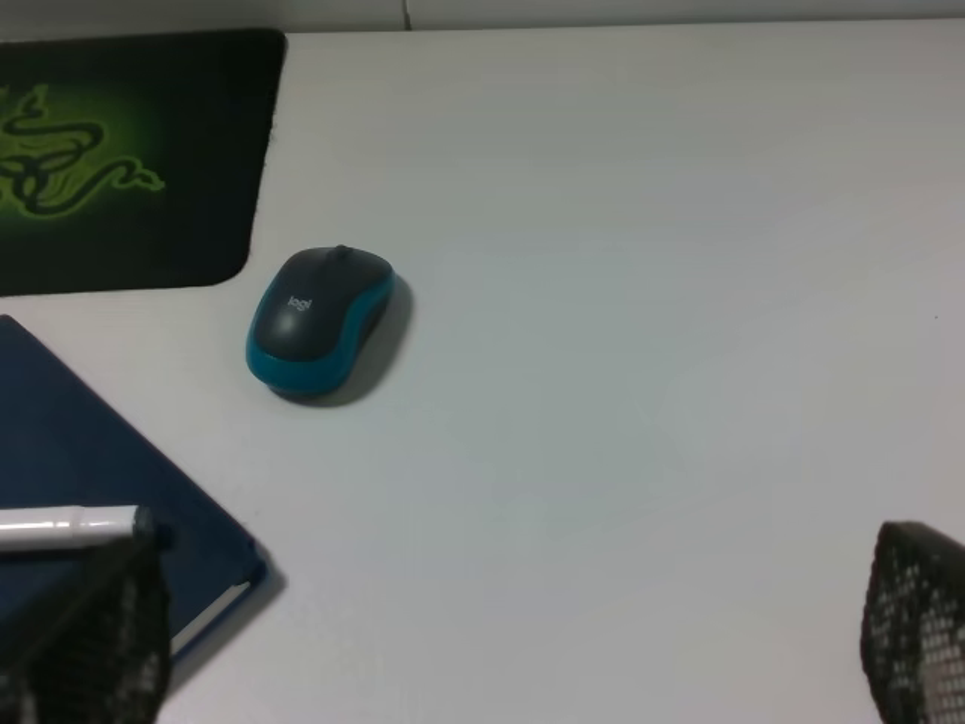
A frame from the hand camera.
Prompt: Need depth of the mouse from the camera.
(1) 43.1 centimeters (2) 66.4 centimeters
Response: 1

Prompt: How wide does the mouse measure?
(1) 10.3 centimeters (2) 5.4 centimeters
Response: 2

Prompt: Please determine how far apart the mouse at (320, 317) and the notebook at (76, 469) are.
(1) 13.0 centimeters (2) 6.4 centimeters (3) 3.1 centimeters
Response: 1

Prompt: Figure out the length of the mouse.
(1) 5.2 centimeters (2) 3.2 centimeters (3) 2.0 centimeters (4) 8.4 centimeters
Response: 4

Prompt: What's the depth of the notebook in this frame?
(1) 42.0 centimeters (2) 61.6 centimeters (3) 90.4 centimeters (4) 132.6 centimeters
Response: 1

